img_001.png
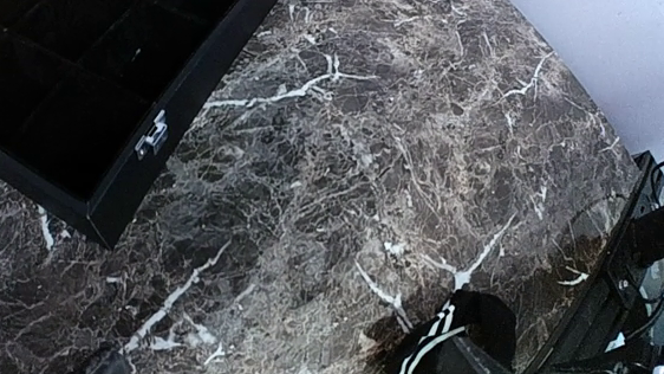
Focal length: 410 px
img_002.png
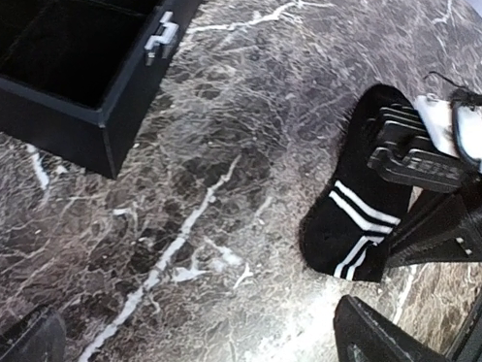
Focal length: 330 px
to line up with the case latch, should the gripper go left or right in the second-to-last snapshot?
left
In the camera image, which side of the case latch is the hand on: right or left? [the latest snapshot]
right
